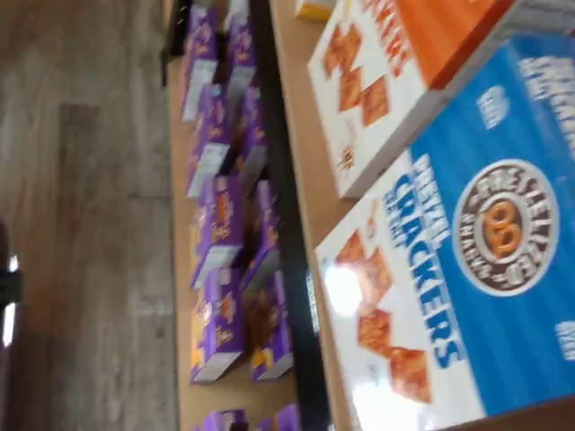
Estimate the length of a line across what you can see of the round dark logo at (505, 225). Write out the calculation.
Physical size ≈ 5.7 cm
Opposite edges: (505, 160), (505, 295)
Apparent size = 295 - 160 = 135 px
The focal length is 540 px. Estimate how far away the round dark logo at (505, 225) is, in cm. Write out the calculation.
Depth = focal length * physical size / apparent size = 540 * 5.7 / 135 = 22.8 cm
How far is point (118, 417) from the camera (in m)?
0.98
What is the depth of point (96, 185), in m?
1.18
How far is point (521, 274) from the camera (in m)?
0.22
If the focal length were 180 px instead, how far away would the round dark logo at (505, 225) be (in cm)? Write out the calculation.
Depth = focal length * physical size / apparent size = 180 * 5.7 / 135 = 7.6 cm
